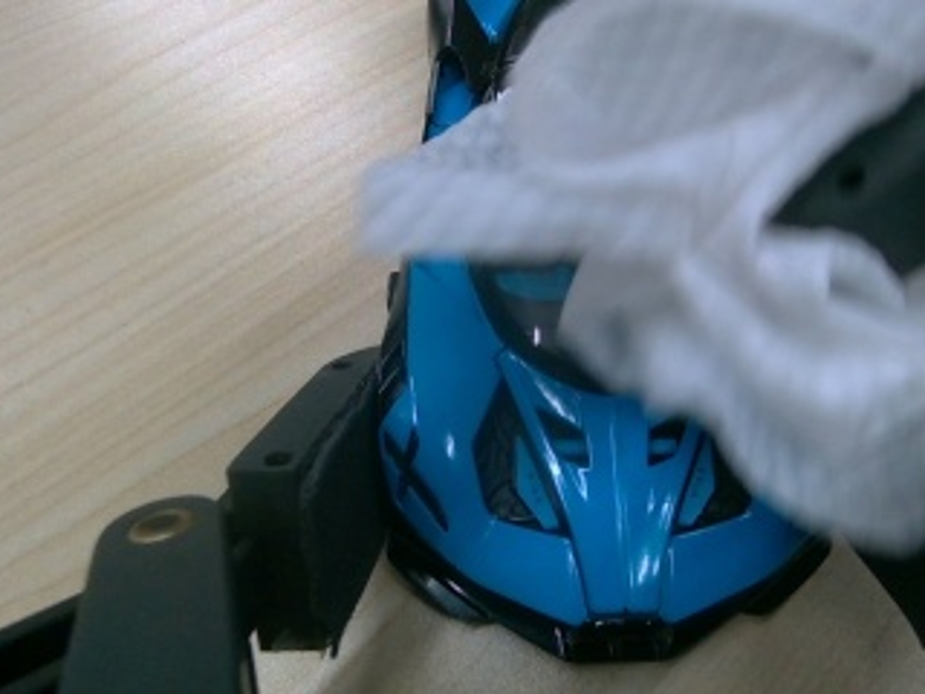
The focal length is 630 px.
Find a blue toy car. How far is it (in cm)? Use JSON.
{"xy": [582, 530], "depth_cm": 7.5}
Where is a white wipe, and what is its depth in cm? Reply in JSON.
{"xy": [871, 383], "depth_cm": 6.0}
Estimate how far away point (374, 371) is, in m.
0.09
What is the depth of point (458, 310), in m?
0.08
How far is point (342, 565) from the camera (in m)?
0.07
